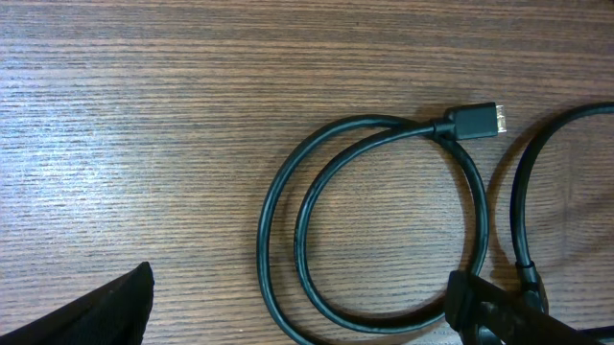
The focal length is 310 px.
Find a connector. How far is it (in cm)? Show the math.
Pixel: (476, 119)
Opposite edges: (473, 104), (477, 137)
Size in pixels = √((477 - 473)² + (137 - 104)²) = 33 px
Physical size ≈ 1.5 cm
Depth = focal length × physical size / size in pixels = 310 × 1.5 / 33 = 14.1 cm
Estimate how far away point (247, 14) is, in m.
0.139
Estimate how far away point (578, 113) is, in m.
0.154
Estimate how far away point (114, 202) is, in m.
0.136
